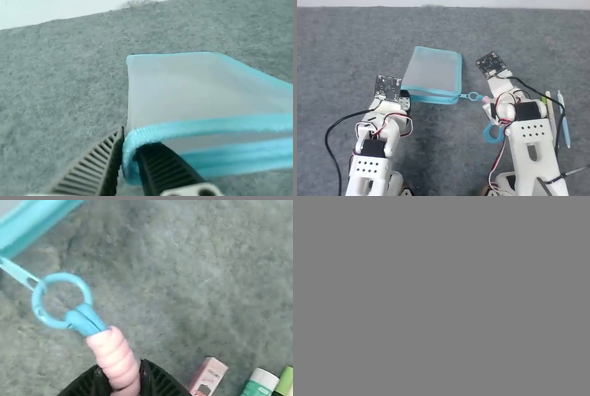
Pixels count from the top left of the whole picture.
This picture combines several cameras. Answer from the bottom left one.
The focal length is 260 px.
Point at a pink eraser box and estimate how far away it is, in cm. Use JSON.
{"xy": [207, 378], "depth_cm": 20.9}
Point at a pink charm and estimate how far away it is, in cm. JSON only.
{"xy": [114, 355], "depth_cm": 11.9}
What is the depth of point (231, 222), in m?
0.228
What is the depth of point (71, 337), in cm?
20.4
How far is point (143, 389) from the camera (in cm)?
12.3
